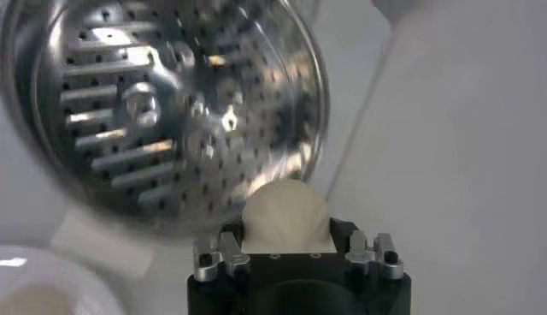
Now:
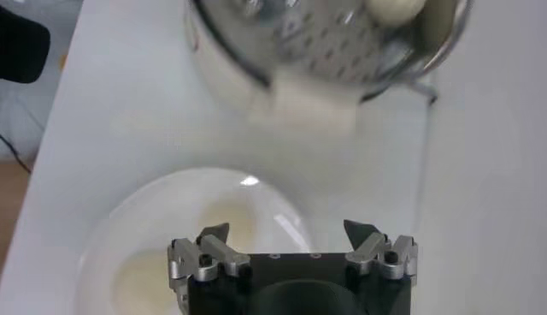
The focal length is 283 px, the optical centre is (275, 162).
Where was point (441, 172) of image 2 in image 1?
hidden
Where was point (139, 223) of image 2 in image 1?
out of view
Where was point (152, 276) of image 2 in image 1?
out of view
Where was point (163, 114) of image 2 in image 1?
[5, 172]
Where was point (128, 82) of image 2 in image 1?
out of view
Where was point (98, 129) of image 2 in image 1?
out of view
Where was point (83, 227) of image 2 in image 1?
out of view
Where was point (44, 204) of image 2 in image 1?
out of view
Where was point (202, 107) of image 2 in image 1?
hidden
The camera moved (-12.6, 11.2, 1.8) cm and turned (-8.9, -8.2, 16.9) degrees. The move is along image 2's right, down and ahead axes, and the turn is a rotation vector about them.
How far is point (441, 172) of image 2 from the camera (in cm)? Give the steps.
Match in image 1: hidden, so can't triangulate
Depth: about 50.6 cm
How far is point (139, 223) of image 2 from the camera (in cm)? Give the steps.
Match in image 1: out of view, so can't triangulate
Depth: about 35.8 cm
